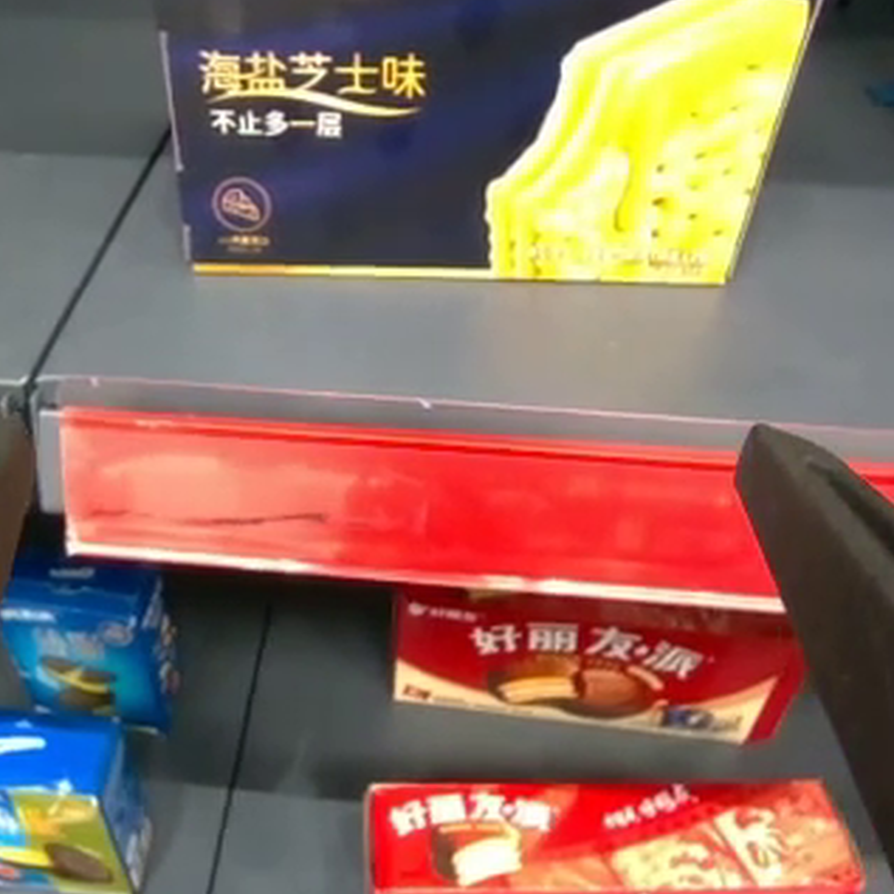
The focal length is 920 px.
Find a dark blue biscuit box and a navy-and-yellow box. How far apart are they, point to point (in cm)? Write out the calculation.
Dark blue biscuit box: at (43, 816), depth ≈ 51.9 cm
Navy-and-yellow box: at (489, 125), depth ≈ 28.0 cm
Gap in the image plane ≈ 36.5 cm
Depth gap = 51.9 − 28.0 = 23.9 cm
Total distance = √(gap in the image plane² + depth gap²) = √(36.5² + 23.9²) = 43.6 cm
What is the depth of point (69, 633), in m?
0.562
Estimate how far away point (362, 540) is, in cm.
26.6
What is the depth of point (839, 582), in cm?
9.9
